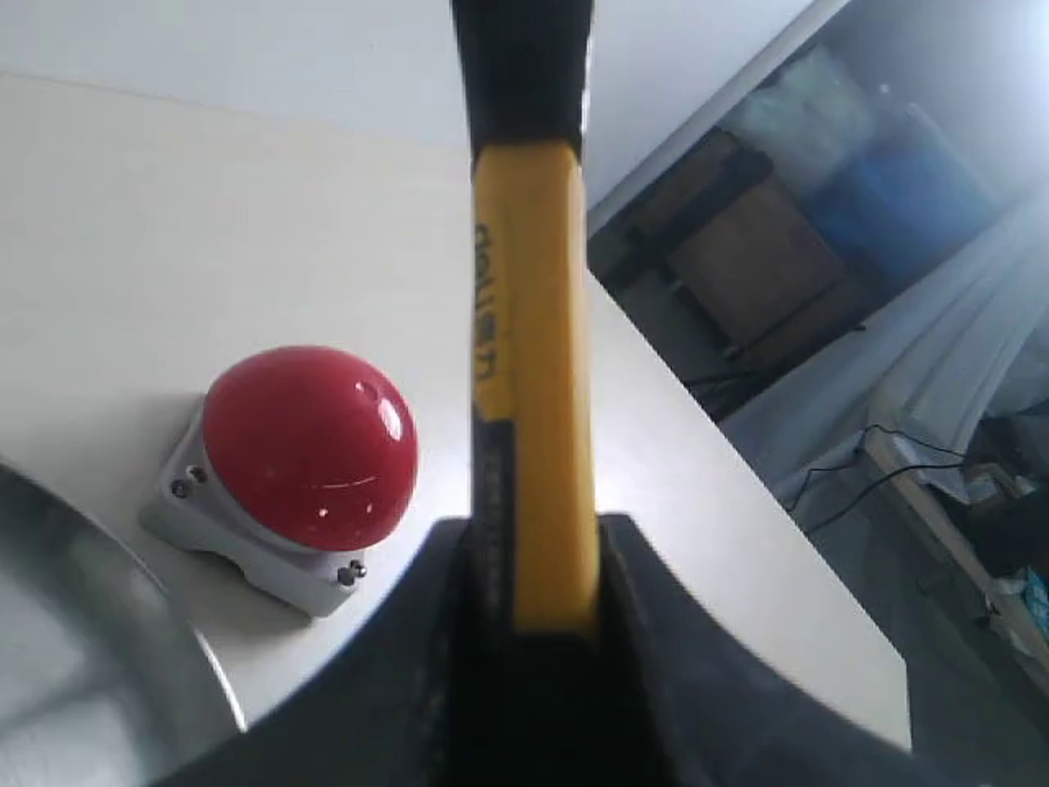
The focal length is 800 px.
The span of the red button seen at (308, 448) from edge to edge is 8.5 centimeters.
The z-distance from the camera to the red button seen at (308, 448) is 28.5 centimeters.
